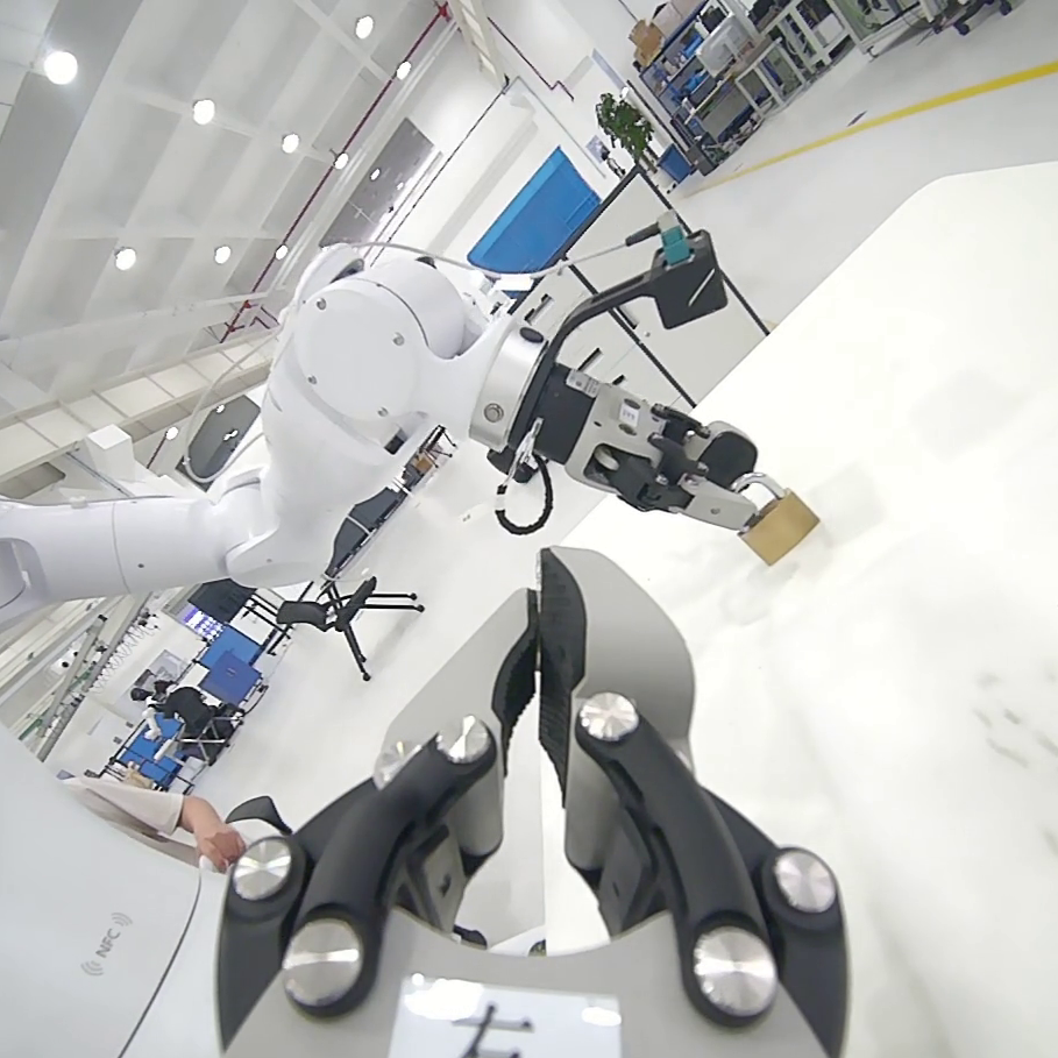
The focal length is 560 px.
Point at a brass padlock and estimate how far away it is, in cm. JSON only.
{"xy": [782, 523], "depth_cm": 35.7}
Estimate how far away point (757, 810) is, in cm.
26.7
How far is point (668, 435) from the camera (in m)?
0.357
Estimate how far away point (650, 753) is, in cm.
7.9
